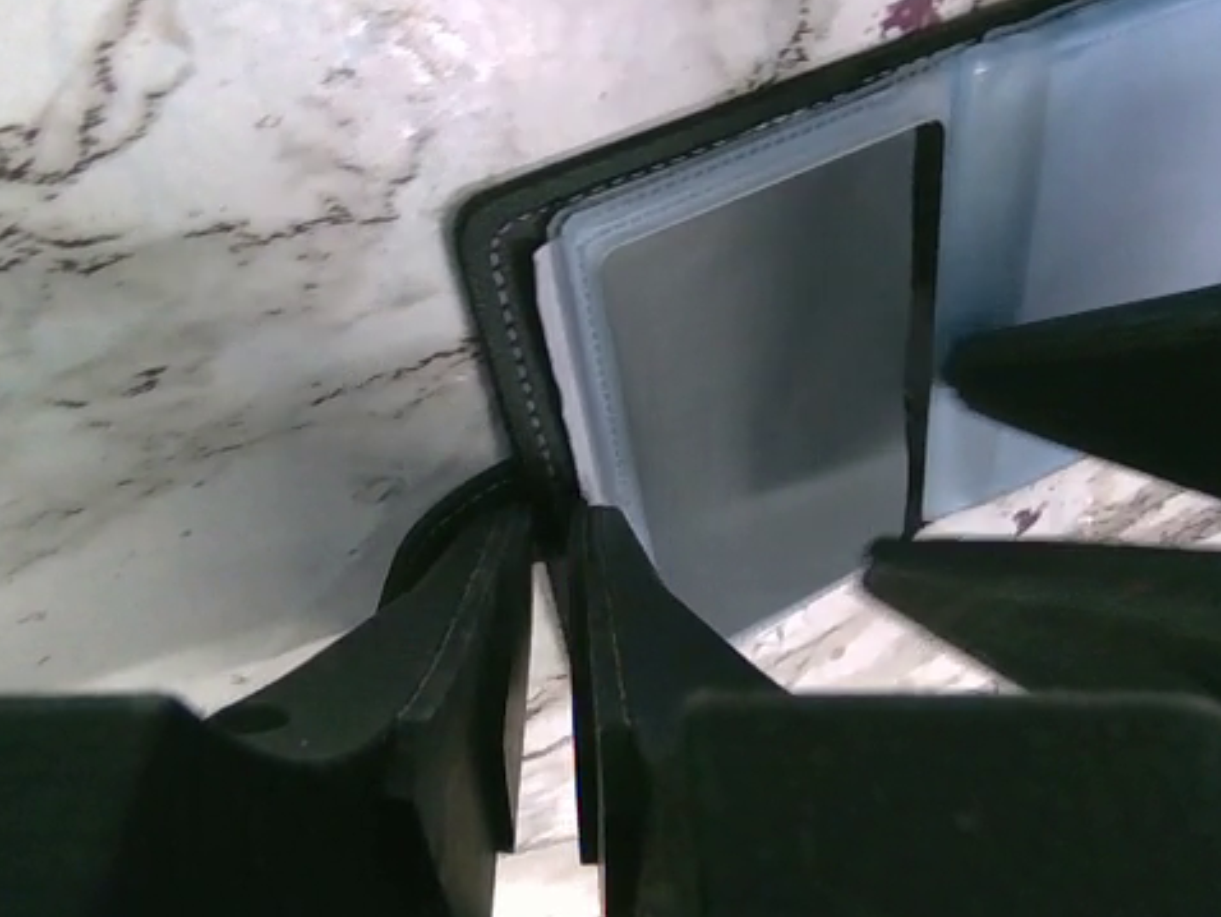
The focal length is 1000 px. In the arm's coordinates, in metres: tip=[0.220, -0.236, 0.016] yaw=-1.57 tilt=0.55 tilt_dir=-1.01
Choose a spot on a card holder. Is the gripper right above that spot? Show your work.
Card holder: at (703, 369)
Where the gripper would land: (551, 527)
Error right in the picture ≈ 0.022 m
Error up in the picture ≈ 0.024 m
Picture right, in the arm's axes = (cos(yaw), sin(yaw)) = (cos(-1.57), sin(-1.57)) = (0.001, -1.000)
Picture up, in the arm's axes = (-sin(yaw), cos(yaw)) = (1.000, 0.001)
Move = error right × picture right + error up × picture up = 0.022 × (0.001, -1.000) + 0.024 × (1.000, 0.001) = (0.024, -0.022) m
New position = tip + move = (0.220, -0.236) + (0.024, -0.022) = (0.244, -0.258) m
Length of the move = √(0.024² + (-0.022)²) = 0.033 m
Lined up (within 0.02 m)? 0.033 ≥ 0.02, so no
